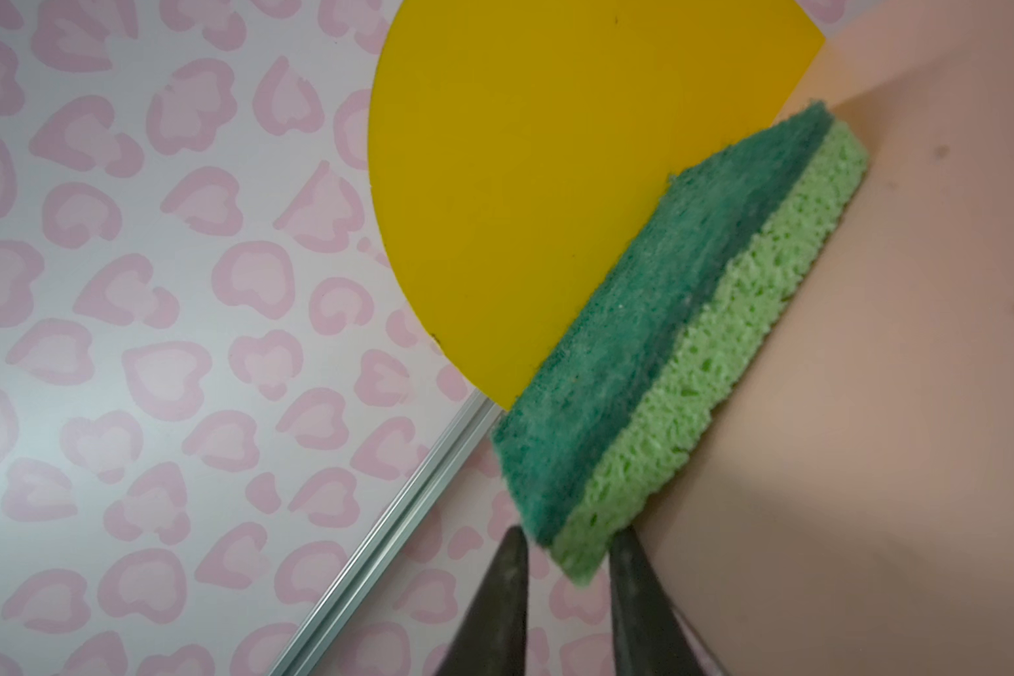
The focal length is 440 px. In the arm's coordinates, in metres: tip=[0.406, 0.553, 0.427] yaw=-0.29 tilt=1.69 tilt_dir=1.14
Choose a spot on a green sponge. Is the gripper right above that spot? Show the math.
Green sponge: at (601, 428)
Spot straight below the gripper: (564, 550)
Error right in the picture ≈ 0.021 m
Error up in the picture ≈ 0.009 m
Picture right, in the arm's axes = (cos(yaw), sin(yaw)) = (cos(-0.29), sin(-0.29)) = (0.958, -0.286)
Picture up, in the arm's axes = (-sin(yaw), cos(yaw)) = (0.286, 0.958)
Move = error right × picture right + error up × picture up = 0.021 × (0.958, -0.286) + 0.009 × (0.286, 0.958) = (0.023, 0.003) m
Target = tip + move = (0.406, 0.553) + (0.023, 0.003) = (0.429, 0.556) m
Length of the move = √(0.023² + 0.003²) = 0.023 m
Lined up (within 0.02 m)? 0.023 ≥ 0.02, so no
